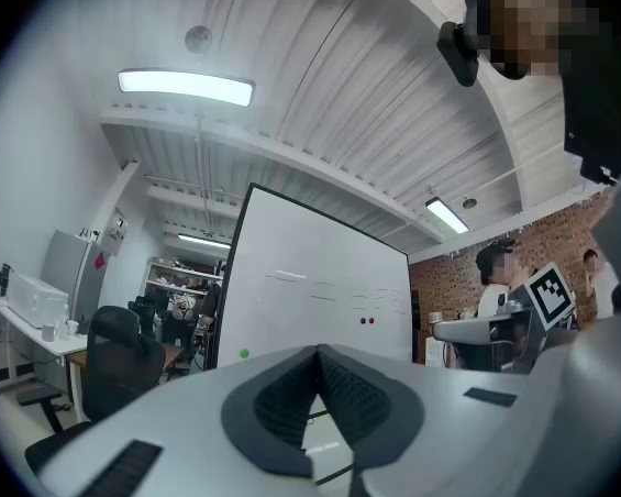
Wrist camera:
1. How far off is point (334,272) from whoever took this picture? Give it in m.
Approximately 0.785 m
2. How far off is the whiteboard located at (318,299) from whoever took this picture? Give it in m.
Approximately 0.687 m
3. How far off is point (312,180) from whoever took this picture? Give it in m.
Approximately 2.414 m
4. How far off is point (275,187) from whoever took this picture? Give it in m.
Approximately 2.573 m
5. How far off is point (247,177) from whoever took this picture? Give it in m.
Approximately 2.379 m
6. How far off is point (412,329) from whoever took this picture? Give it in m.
Approximately 1.040 m
